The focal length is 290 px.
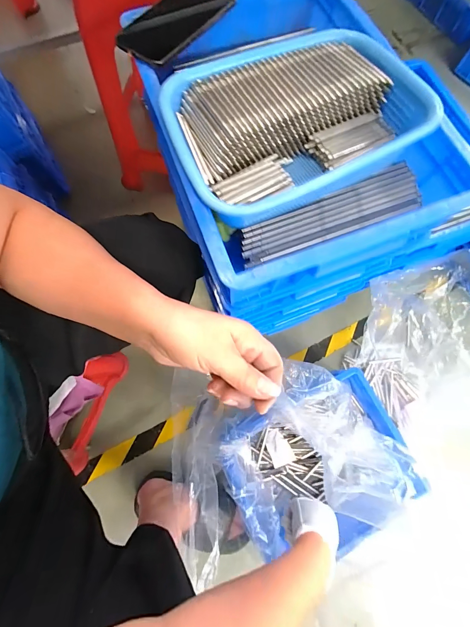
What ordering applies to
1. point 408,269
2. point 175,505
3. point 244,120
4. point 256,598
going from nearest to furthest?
point 244,120 → point 256,598 → point 175,505 → point 408,269

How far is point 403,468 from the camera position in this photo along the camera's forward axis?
0.428m

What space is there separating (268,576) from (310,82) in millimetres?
560

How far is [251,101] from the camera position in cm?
29.8

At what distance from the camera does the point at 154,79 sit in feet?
0.981

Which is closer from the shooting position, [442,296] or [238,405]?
[238,405]

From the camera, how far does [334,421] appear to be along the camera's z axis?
24.00 inches

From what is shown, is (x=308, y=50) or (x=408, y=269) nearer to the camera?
(x=308, y=50)

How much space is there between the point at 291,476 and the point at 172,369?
0.355 metres

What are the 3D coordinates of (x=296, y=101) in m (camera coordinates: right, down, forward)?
(0.072, -0.250, 0.308)

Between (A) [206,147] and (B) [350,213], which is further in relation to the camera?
(B) [350,213]

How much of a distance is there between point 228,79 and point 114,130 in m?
0.471

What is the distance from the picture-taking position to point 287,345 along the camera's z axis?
72.5cm

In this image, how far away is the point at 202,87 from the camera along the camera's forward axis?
0.298m

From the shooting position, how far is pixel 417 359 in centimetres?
73.5

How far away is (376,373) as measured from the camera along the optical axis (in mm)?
732

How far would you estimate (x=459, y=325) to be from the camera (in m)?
0.746

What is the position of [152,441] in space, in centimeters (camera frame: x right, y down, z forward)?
(-19.3, 28.7, 71.6)

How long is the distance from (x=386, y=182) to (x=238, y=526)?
0.681 m

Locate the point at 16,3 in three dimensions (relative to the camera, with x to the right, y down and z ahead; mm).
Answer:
(-756, -1073, 848)

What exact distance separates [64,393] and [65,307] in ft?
0.920

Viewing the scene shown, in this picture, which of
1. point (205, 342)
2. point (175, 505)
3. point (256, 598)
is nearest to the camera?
point (205, 342)

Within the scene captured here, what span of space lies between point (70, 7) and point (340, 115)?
4.640ft
